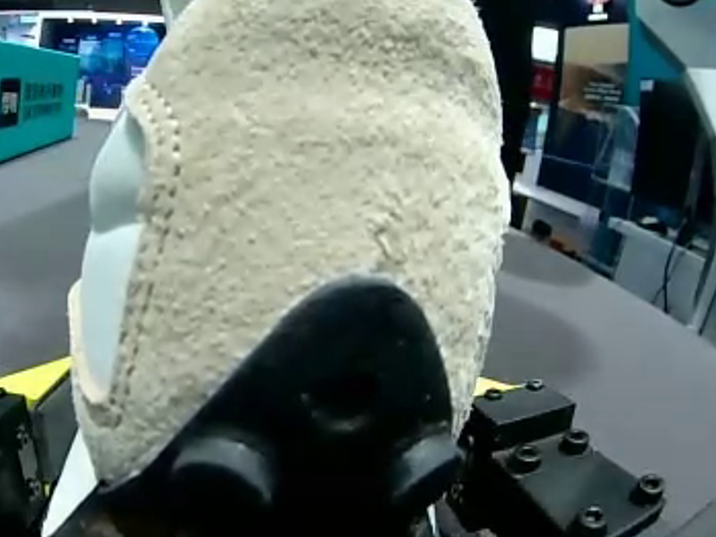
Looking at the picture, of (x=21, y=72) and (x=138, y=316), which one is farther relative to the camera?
(x=21, y=72)

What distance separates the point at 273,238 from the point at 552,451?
65 millimetres

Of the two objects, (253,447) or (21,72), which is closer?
(253,447)

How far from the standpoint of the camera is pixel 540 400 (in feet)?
0.277

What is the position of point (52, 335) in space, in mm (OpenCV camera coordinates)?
(-117, 30, 138)

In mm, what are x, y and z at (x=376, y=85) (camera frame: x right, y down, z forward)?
(3, -25, 57)

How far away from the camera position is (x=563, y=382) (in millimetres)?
191

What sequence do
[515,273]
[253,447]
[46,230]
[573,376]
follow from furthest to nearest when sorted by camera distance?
[515,273] > [46,230] > [573,376] > [253,447]

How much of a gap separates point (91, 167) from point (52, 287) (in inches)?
12.70

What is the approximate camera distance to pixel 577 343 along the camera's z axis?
234mm

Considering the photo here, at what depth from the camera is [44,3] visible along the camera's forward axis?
150.23 inches

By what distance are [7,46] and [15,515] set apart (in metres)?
0.474

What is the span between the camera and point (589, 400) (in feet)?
0.582

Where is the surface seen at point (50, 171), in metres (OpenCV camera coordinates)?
(-0.319, -0.096, 0.364)

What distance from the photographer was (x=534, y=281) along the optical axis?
33.0 centimetres

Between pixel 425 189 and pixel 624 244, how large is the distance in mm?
1258

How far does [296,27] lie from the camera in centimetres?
5.2

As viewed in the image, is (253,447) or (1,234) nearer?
(253,447)

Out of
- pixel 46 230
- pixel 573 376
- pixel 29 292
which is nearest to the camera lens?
pixel 29 292

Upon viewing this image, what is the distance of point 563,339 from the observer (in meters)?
0.236

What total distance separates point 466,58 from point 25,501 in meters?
0.113

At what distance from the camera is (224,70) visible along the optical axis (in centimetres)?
5.2

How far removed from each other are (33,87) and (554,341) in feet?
1.943
